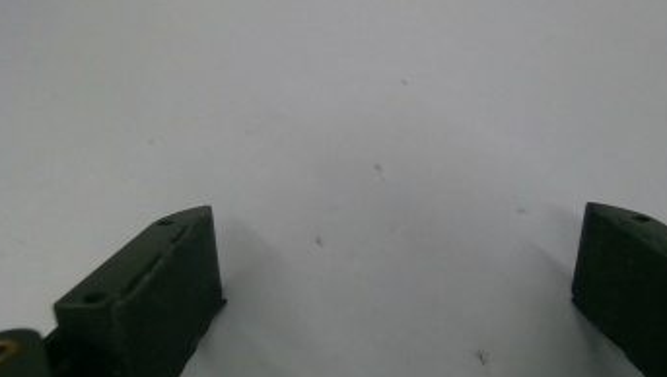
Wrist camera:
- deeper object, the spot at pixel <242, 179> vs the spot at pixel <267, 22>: The spot at pixel <267, 22>.
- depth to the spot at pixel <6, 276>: 134 mm.
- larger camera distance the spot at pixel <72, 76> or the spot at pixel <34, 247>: The spot at pixel <72, 76>.
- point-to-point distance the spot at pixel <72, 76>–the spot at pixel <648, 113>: 212 mm.
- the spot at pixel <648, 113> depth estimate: 144 mm.
